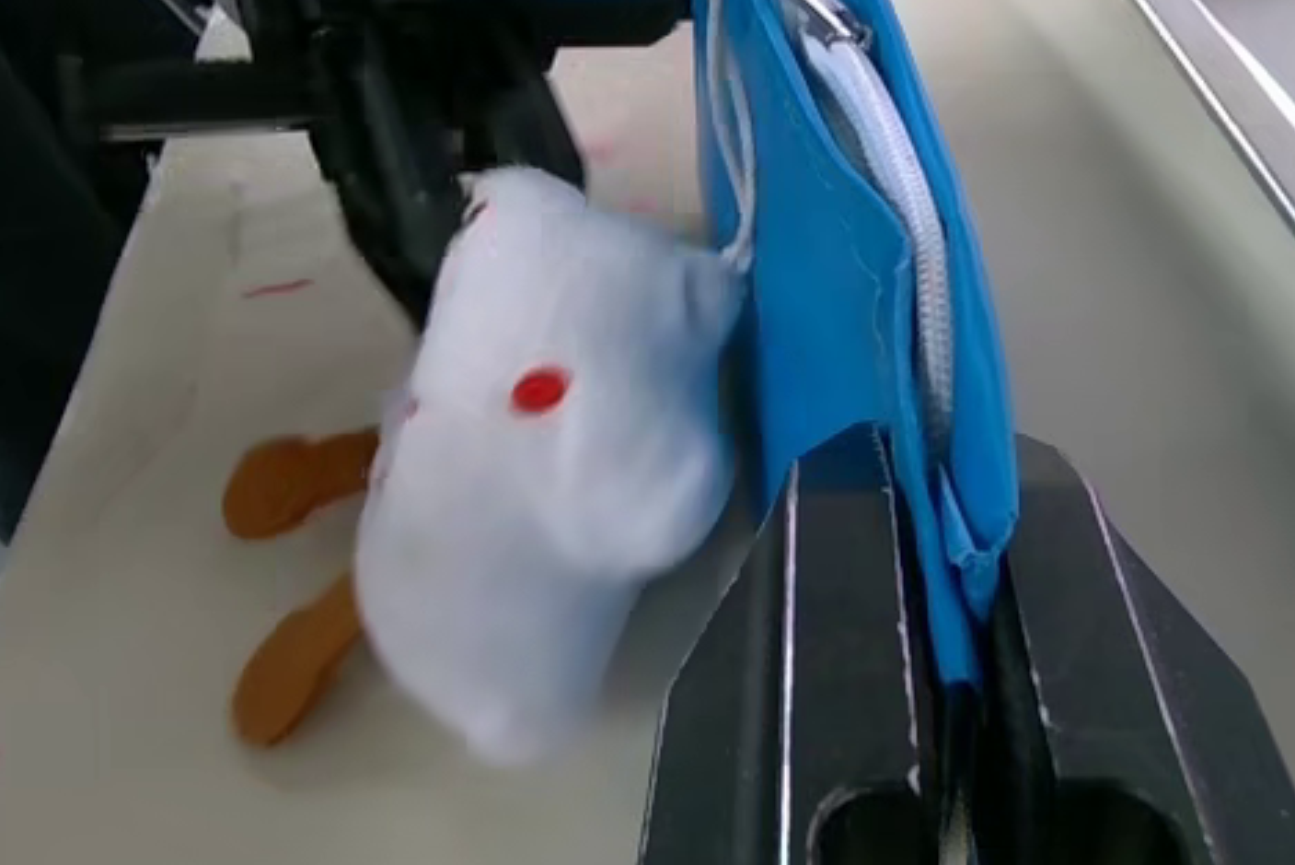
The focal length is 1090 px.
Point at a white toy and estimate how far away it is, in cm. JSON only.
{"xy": [559, 457], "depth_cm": 14.1}
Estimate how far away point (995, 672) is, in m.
0.07
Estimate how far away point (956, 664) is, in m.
0.07
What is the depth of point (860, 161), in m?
0.10
